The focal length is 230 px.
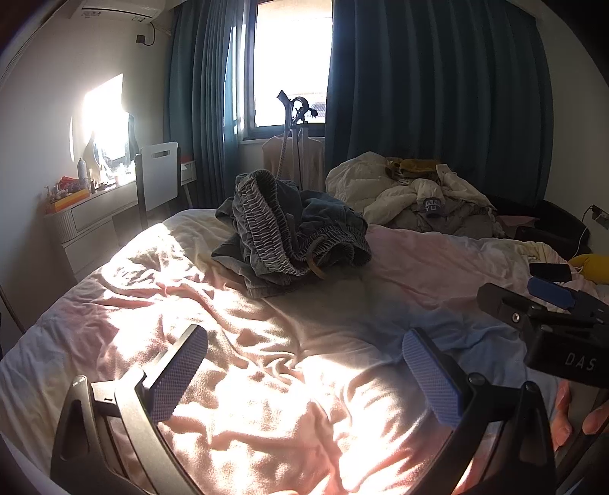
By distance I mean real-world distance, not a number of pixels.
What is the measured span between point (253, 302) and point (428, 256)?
0.376 meters

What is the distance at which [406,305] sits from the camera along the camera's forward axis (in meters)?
0.352

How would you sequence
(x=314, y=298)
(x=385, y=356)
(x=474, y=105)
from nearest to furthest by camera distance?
(x=385, y=356) → (x=314, y=298) → (x=474, y=105)

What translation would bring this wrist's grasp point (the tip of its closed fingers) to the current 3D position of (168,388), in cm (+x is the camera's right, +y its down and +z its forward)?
(-5.4, 1.6, -6.0)

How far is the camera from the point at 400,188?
3.280 ft

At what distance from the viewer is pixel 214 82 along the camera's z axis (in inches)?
48.70

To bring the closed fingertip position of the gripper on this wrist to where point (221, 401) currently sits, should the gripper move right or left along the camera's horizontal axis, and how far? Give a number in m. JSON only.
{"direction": "left", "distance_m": 0.089}

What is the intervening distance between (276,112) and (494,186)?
1.648 m

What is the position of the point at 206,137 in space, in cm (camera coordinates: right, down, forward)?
(-73.3, -91.3, 146.5)

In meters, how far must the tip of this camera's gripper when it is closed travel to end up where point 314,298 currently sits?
0.229

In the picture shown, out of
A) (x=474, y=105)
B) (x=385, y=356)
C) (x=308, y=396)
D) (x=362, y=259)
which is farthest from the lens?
(x=474, y=105)

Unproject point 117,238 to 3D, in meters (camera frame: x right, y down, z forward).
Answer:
(-1.063, -0.119, 1.013)

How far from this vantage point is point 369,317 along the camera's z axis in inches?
12.77

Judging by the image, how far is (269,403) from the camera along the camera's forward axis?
0.687 ft

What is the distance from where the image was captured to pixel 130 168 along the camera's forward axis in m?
1.184

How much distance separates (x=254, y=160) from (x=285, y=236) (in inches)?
56.16

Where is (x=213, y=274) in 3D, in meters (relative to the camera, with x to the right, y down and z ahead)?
(-0.174, 0.028, 0.422)

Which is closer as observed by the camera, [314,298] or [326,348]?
[326,348]

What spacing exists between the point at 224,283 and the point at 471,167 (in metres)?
1.587

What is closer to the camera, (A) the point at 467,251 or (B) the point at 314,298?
(B) the point at 314,298

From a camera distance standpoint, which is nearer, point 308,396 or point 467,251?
point 308,396

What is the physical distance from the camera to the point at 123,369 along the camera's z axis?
0.695 ft

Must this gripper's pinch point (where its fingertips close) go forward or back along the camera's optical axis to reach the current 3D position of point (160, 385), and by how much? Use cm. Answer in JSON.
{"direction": "back", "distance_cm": 6.5}

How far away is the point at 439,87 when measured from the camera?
0.955 meters

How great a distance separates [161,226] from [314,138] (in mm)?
1175

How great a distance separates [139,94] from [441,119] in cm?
216.0

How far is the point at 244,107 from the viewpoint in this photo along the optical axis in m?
1.470
